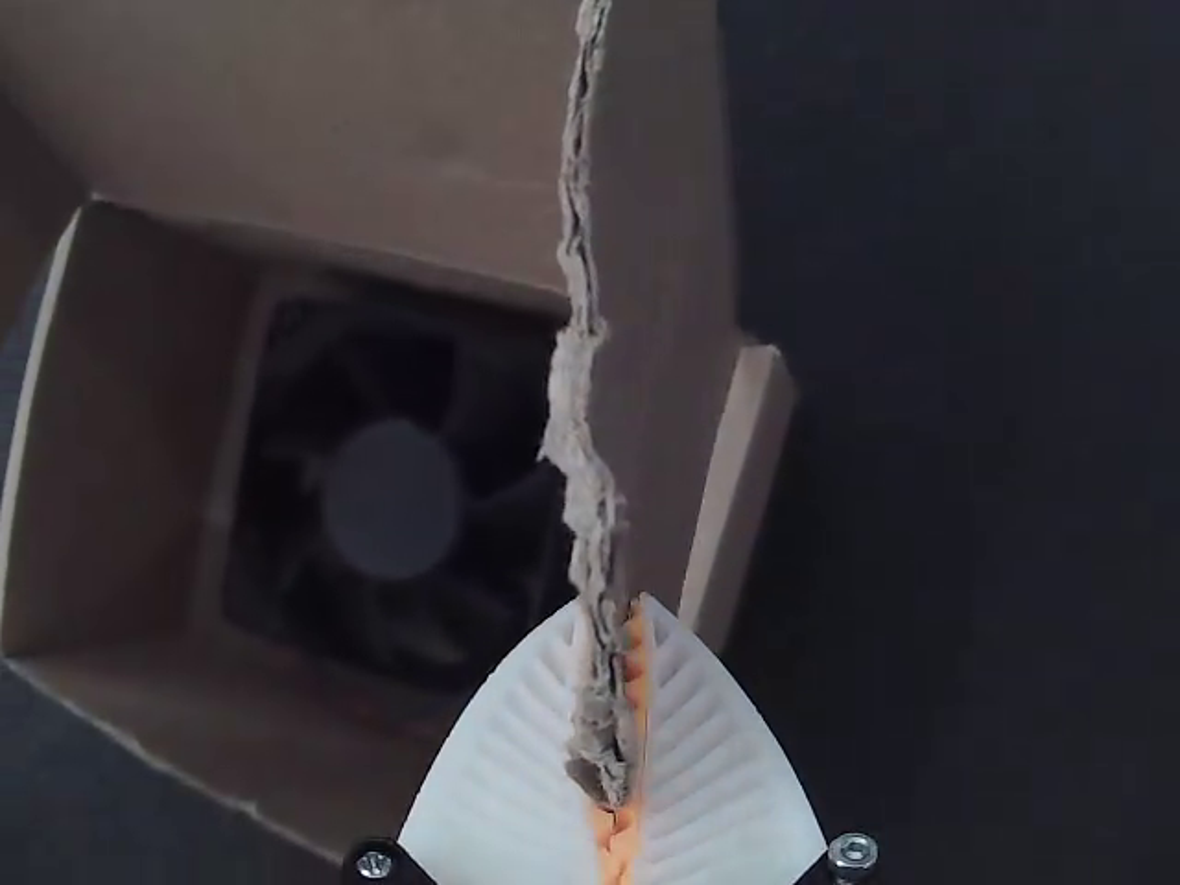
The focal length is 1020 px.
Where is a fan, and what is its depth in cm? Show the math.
Pixel: (389, 500)
Opposite edges: (381, 673), (442, 309)
Span in the image = sqrt((442 - 381)^2 + (673 - 309)^2) = 369 px
Physical span: about 10.1 cm
Depth = focal length * physical span / span in the image = 1020 * 10.1 / 369 = 27.9 cm
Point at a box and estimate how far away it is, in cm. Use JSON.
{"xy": [111, 463], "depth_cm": 25.3}
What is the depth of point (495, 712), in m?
0.119
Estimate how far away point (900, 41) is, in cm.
25.6
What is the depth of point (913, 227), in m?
0.255
